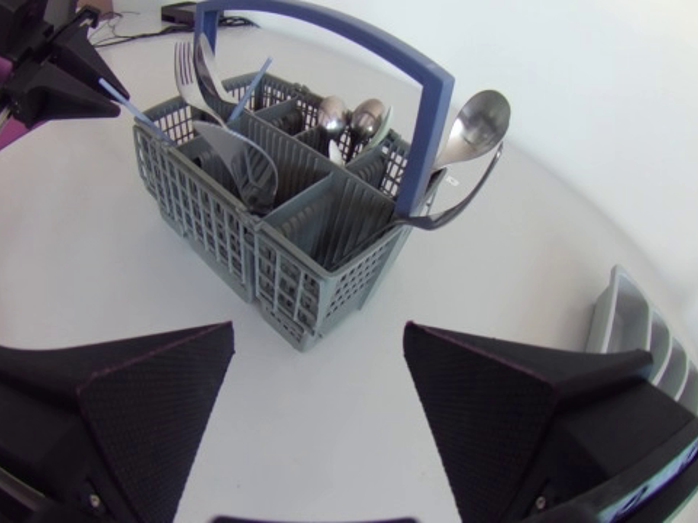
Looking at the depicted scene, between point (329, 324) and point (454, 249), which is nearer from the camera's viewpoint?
point (329, 324)

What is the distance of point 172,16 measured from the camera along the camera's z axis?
2.445ft

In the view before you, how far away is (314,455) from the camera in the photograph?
210 millimetres

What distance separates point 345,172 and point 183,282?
0.17m

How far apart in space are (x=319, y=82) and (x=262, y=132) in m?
0.41

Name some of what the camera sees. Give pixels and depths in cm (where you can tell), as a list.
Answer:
- large spoon [474, 122]: 21.8 cm
- basket [323, 253]
- organizer [642, 327]

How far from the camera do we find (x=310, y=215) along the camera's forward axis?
21.7cm

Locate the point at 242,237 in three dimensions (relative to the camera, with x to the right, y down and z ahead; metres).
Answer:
(-0.064, -0.014, 0.193)

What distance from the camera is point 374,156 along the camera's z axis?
25.7cm

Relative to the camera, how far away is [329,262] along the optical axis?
26.1cm

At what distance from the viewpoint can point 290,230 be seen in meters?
0.20

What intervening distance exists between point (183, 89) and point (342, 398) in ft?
0.91

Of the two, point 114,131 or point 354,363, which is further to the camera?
point 114,131

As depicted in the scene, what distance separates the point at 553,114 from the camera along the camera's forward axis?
1.681ft

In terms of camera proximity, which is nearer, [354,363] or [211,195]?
[211,195]

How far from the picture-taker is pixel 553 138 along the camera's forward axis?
0.54 metres

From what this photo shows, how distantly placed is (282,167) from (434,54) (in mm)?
556

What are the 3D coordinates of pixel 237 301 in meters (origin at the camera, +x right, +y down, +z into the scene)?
(-0.094, 0.035, 0.270)
